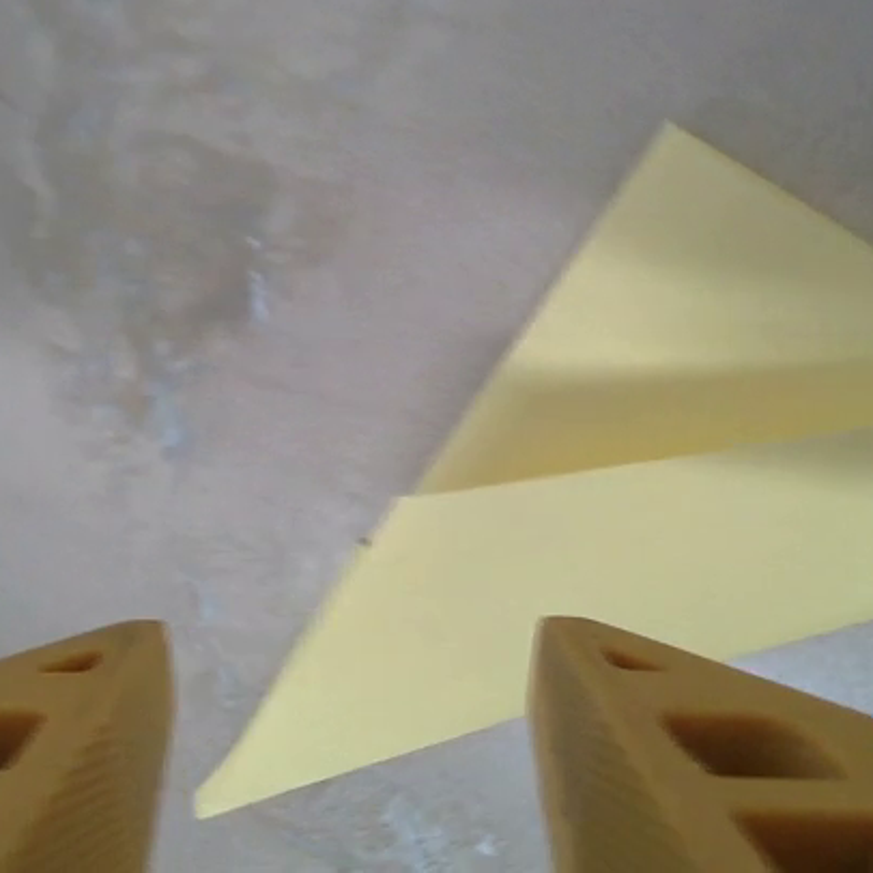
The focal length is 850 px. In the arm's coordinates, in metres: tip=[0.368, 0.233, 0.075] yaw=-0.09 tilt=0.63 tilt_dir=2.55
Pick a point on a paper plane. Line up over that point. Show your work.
Paper plane: at (699, 487)
Where the gripper would land: (560, 489)
Offset right in the picture ≈ 0.023 m
Offset up in the picture ≈ 0.005 m
Picture right, in the arm's axes = (cos(yaw), sin(yaw)) = (cos(-0.09), sin(-0.09)) = (0.996, -0.090)
Picture up, in the arm's axes = (-sin(yaw), cos(yaw)) = (0.090, 0.996)
Move = offset right · picture right + offset up · picture up = 0.023 · (0.996, -0.090) + 0.005 · (0.090, 0.996) = (0.023, 0.003) m
Goal = tip + move = (0.368, 0.233) + (0.023, 0.003) = (0.391, 0.236) m
Distance to move = √(0.023² + 0.003²) = 0.023 m
Already lined up (within 0.02 m)? 0.023 ≥ 0.02, so no
